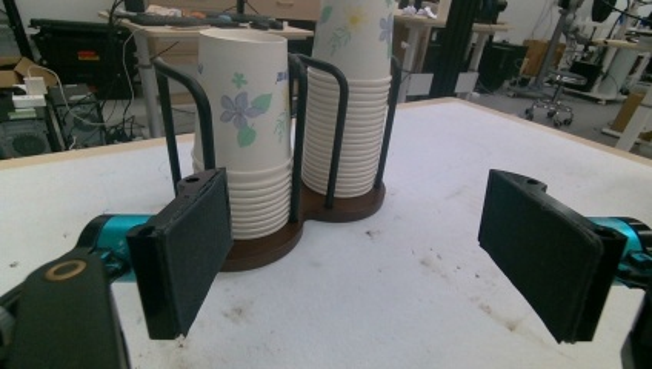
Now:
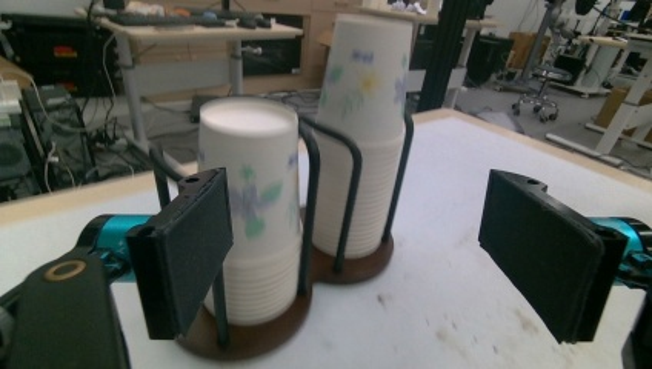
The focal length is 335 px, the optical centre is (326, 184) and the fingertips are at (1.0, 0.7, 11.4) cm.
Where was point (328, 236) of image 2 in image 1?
[318, 177]
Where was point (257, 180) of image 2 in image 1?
[248, 88]
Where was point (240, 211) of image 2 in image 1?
[232, 116]
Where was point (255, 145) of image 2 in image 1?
[247, 54]
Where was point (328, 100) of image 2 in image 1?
[319, 39]
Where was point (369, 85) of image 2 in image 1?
[356, 21]
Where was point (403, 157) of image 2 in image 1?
[392, 101]
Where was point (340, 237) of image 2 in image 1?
[330, 174]
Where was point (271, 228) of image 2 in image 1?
[262, 140]
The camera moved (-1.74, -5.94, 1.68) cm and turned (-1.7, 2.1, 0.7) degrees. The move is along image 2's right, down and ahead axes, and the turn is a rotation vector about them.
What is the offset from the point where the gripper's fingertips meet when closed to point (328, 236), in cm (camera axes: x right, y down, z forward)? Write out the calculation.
Same point in image 1: (318, 177)
Lens distortion: small
Without the rotation = (318, 177) rotated by (1.7, -2.1, -0.7) degrees = (306, 167)
Parallax in y = 167 - 236 = -69 px
Pixels from centre = 167 - 184 = -17 px
Depth = (focal length · move down - pixels from centre · move ahead) / parallax = (335 · (-5.94) - (-17) · 1.68) / (-69) = (-1989.9 - (-28.56)) / (-69) = -1961.34 / (-69) = 28.4 cm
Right of the camera = (x - centre x) · depth / focal length = (328 - 326) · 28.4 / 335 = 0.2 cm
Down from the camera = (y - centre y) · depth / focal length = (236 - 184) · 28.4 / 335 = 4.4 cm
From the fingertips = (right, down, depth) - fingertips = (0.2, 4.4, 28.4) - (1.0, 0.7, 11.4) = (-0.8, 3.7, 17.0) cm
Between the fingers? no
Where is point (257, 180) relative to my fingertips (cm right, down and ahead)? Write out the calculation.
Same point in image 1: (248, 88)
Lens distortion: small
Without the rotation = (248, 88) rotated by (1.7, -2.1, -0.7) degrees = (233, 77)
Parallax in y = 77 - 180 = -103 px
Pixels from centre = 77 - 184 = -107 px
Depth = (focal length · move down - pixels from centre · move ahead) / parallax = (335 · (-5.94) - (-107) · 1.68) / (-103) = (-1989.9 - (-179.76)) / (-103) = -1810.14 / (-103) = 17.6 cm
Right of the camera = (x - centre x) · depth / focal length = (257 - 326) · 17.6 / 335 = -3.6 cm
Down from the camera = (y - centre y) · depth / focal length = (180 - 184) · 17.6 / 335 = -0.2 cm
From the fingertips = (right, down, depth) - fingertips = (-3.6, -0.2, 17.6) - (1.0, 0.7, 11.4) = (-4.6, -0.9, 6.2) cm
Between the fingers? no
